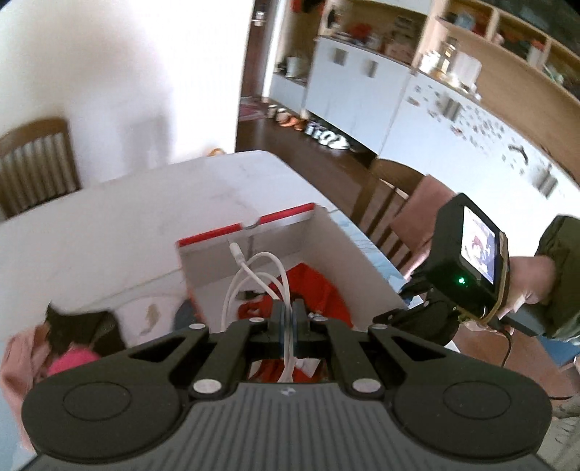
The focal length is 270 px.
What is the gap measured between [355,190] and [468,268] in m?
1.912

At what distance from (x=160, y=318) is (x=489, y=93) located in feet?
7.255

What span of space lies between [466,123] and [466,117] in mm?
38

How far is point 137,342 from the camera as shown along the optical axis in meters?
0.310

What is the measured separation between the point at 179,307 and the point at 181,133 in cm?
110.7

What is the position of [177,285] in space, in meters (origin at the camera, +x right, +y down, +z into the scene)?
(-0.166, 0.066, 0.384)

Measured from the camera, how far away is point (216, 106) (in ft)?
3.947

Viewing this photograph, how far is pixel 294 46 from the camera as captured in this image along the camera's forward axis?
238.7cm

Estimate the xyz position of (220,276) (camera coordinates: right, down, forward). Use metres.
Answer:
(-0.099, 0.051, 0.397)

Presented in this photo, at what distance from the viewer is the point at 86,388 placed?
4.7 centimetres

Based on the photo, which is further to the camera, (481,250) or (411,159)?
(411,159)

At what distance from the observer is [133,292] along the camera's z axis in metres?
0.358

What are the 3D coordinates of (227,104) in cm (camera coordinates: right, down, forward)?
(-30.1, -70.0, 123.2)

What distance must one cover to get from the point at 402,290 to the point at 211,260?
0.824ft

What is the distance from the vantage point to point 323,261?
1.372 ft

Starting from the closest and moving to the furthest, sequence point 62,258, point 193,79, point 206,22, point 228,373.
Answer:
1. point 228,373
2. point 62,258
3. point 206,22
4. point 193,79

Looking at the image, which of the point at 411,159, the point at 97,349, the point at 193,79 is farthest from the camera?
the point at 411,159

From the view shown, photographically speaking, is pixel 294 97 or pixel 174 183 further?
pixel 294 97

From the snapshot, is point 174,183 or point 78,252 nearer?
point 78,252

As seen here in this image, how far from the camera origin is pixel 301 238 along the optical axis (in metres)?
0.440

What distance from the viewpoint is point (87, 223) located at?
16.58 inches

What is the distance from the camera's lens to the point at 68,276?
0.341 metres

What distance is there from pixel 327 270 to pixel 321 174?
1737 millimetres
